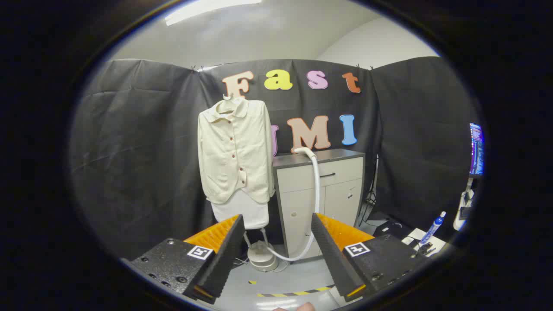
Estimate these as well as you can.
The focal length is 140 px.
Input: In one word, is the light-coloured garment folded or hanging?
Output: Hanging
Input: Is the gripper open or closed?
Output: The gripper is open.
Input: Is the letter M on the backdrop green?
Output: No, it is not green.
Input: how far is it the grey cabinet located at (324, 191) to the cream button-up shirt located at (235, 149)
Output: 0.542 m
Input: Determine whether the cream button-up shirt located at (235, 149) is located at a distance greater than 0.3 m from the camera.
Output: yes
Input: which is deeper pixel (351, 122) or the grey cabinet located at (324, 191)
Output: pixel (351, 122)
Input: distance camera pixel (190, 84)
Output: 0.794 m
